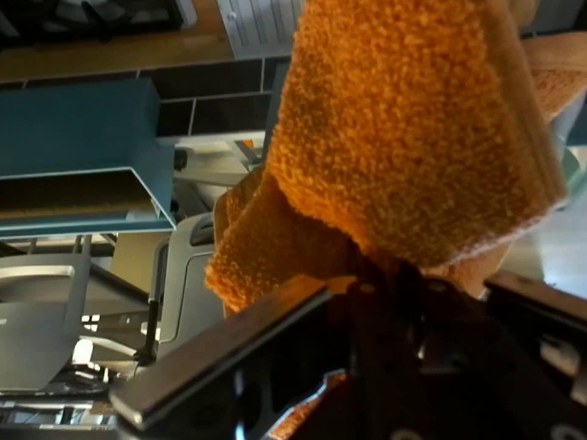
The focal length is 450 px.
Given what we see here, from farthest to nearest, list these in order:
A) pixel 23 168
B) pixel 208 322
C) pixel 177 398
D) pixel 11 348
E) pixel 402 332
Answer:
pixel 11 348, pixel 208 322, pixel 23 168, pixel 402 332, pixel 177 398

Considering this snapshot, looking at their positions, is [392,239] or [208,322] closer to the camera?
[392,239]

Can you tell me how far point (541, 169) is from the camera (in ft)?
0.407

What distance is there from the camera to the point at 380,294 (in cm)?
12.7

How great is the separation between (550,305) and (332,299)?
0.174 ft

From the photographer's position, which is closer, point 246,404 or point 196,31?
point 246,404

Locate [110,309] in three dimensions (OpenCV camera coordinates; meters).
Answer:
(-0.635, 0.312, 1.578)

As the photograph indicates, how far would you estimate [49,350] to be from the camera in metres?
1.206

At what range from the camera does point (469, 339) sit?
0.099m

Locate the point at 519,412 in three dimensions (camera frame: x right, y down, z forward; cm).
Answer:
(4.0, 3.4, 7.8)

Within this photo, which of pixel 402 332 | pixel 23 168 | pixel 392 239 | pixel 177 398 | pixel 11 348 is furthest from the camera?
pixel 11 348

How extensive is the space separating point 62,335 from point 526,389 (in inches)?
53.75

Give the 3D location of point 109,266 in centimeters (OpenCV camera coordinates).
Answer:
(-84.6, 21.6, 209.4)

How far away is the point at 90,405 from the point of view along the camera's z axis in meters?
1.884

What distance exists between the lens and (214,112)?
17.16 inches

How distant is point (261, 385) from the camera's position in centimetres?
9.4

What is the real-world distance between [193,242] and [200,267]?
0.229 ft

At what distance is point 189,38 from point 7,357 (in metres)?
1.144

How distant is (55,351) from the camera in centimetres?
120.8

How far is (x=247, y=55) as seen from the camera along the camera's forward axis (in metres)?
0.457

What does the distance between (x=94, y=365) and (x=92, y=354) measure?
0.684 ft

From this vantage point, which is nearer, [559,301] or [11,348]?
[559,301]

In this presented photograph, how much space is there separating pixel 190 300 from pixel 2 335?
612mm
